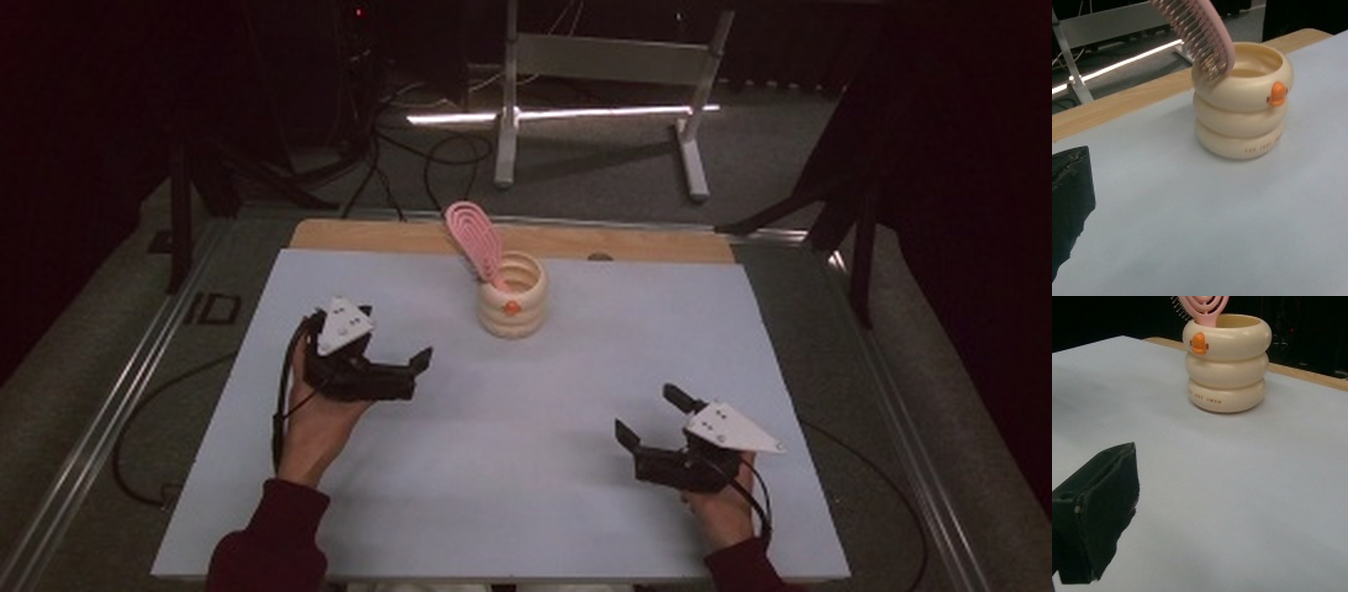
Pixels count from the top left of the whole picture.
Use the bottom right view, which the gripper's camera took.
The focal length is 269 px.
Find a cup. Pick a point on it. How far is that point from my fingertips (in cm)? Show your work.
Where the fingertips would meet: pixel (1240, 459), depth ~ 11.2 cm
Cup: pixel (1227, 364), depth ~ 29.2 cm
Forward = object depth - fingertip depth = 29.2 - 11.2 = 18.0 cm
Right of the fingertips ~ 0.0 cm
Down from the fingertips ~ -9.3 cm
Straight-line distance = sqrt(forward**2 + right**2 + down**2) = sqrt(18.0**2 + 0.0**2 + (-9.3)**2) = 20.3 cm
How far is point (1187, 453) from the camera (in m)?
0.267
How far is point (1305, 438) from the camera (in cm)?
28.9
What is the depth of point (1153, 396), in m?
0.372
